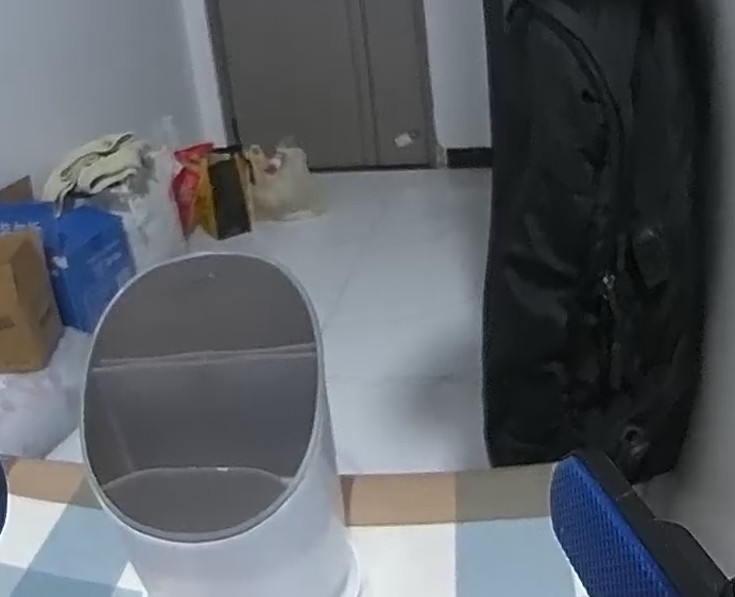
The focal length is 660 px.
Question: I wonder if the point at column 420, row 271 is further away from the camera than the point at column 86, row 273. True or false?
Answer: True

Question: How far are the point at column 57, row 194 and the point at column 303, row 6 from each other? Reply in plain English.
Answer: approx 1.35 meters

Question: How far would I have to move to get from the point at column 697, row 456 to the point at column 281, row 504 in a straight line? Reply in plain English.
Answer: Best guess: 0.35 meters.

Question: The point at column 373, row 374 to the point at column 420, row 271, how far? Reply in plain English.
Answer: Close to 0.47 meters.

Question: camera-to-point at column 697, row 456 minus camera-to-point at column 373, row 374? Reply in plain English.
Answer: Close to -0.82 meters.

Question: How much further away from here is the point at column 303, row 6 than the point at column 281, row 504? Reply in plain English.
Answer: by 2.06 meters

